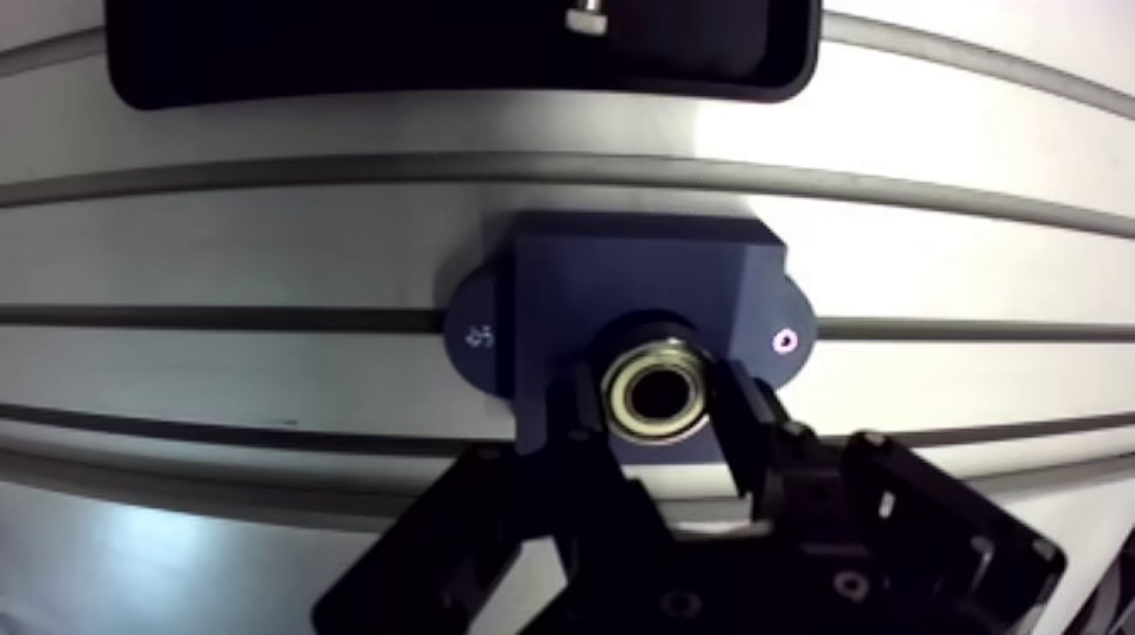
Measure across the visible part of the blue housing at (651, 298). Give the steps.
True size: about 10.3 cm
Endpoints: (447, 352), (784, 264)
Size in the image = sqrt((784 - 447)^2 + (352 - 264)^2) = 348 px
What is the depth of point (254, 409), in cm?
21.8
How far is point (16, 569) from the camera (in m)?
0.255
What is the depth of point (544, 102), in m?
0.175
